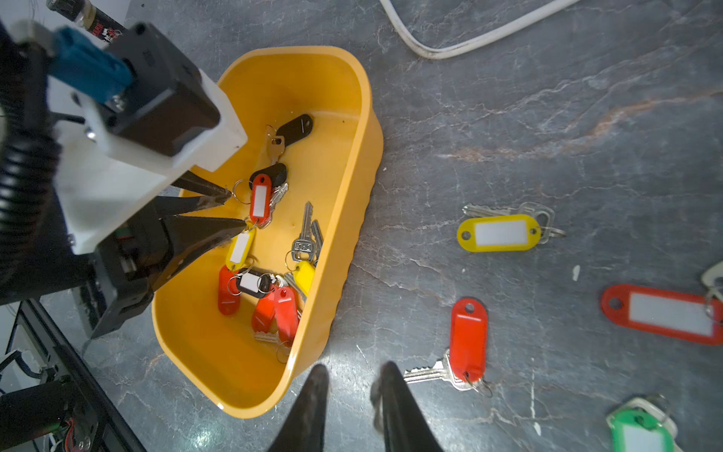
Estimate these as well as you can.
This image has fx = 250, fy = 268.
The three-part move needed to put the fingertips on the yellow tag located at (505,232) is 9.9cm to the right, 0.8cm up and 8.6cm forward.
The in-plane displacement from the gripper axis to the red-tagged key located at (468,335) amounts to 7.4cm to the right and 4.9cm down.
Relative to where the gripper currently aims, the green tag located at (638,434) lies 14.4cm to the right and 5.9cm down.
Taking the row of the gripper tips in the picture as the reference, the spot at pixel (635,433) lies below it.
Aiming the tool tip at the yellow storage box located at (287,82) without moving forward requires 6.1cm to the left and 9.3cm up.
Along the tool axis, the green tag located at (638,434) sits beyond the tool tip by 0.9cm.
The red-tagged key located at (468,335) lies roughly 10.6cm from the fingertips.
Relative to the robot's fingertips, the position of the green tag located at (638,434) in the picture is lower.
